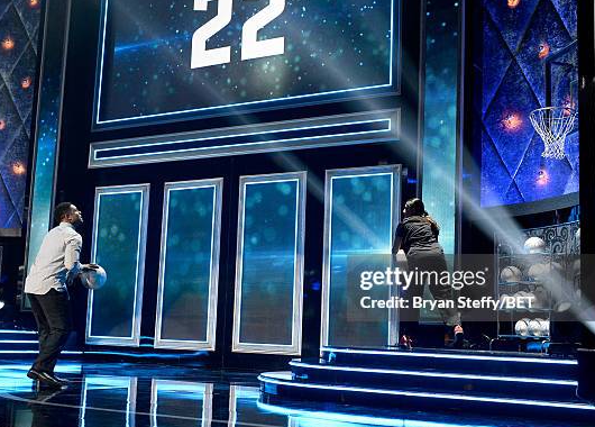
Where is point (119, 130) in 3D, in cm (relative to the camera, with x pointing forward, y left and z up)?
(1000, 222, 103)

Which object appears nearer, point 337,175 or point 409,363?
point 409,363

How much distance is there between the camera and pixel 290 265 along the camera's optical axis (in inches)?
336

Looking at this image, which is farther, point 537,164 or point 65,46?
point 65,46

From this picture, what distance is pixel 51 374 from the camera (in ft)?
18.0

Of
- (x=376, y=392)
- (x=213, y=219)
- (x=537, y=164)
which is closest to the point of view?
(x=376, y=392)

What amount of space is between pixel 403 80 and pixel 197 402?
4361mm

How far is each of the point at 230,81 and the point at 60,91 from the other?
254 centimetres

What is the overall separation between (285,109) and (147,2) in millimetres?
2637

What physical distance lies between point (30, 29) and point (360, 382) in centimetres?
765

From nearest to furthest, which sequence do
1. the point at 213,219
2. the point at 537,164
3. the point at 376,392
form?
1. the point at 376,392
2. the point at 537,164
3. the point at 213,219

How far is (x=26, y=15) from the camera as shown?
429 inches

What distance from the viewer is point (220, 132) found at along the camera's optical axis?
9.23 m

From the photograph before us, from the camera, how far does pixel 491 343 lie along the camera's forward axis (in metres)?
7.21

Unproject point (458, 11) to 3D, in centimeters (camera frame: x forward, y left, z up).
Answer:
(797, -160, 200)

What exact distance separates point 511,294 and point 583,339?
3.81 metres

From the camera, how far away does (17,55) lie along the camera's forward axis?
10.8 meters

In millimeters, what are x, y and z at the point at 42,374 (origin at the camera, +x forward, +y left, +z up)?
(5357, 1706, -1076)

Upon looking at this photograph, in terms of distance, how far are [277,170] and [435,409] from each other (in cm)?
441

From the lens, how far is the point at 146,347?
9366mm

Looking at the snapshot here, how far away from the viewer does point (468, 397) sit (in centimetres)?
482

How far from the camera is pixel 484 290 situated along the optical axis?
25.7ft

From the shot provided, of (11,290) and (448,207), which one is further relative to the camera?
(11,290)
